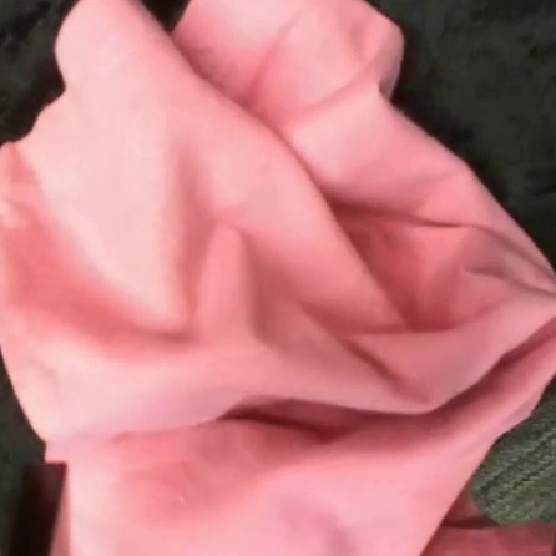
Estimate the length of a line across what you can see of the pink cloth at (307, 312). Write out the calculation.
Actual size ~ 12.5 cm
Opposite edges: (17, 396), (533, 247)
Apparent size = sqrt((533 - 17)**2 + (396 - 247)**2) = 537 px
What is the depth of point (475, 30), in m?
0.215
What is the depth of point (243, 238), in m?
0.196
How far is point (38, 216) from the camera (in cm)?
21.8
